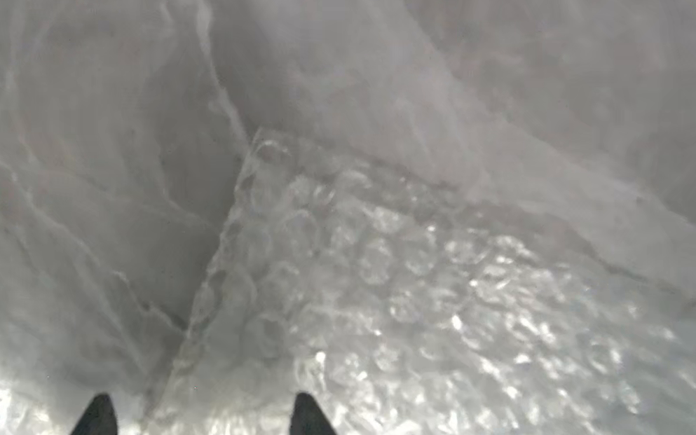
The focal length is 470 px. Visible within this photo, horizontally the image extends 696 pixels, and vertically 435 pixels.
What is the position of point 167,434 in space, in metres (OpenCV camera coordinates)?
(-0.042, 0.047, 0.109)

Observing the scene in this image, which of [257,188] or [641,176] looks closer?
[257,188]

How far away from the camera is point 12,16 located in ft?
0.264

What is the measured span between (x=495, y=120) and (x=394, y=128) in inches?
0.95

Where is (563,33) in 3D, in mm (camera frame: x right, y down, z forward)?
(48, -41, 123)

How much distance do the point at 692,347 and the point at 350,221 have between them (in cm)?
9.1

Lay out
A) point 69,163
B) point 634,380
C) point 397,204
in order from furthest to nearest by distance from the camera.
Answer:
point 634,380 → point 397,204 → point 69,163

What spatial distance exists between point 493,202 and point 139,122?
8.4cm

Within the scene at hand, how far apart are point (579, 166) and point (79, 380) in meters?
0.125

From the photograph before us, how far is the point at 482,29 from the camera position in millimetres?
116

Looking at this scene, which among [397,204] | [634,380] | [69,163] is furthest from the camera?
[634,380]

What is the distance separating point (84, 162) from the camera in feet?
0.299

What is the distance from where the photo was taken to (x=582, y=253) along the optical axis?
0.440ft

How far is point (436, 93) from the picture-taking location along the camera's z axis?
4.53 inches

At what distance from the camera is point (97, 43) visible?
8.7cm

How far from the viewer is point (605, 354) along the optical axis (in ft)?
0.459

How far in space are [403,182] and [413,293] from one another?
0.025m

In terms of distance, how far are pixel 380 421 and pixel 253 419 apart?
3.0 centimetres

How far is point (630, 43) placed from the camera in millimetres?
129

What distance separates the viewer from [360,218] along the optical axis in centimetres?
11.4

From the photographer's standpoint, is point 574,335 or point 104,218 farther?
point 574,335

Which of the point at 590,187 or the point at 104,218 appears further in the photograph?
the point at 590,187

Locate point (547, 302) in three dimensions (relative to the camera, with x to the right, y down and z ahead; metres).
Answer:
(0.044, 0.018, 0.133)
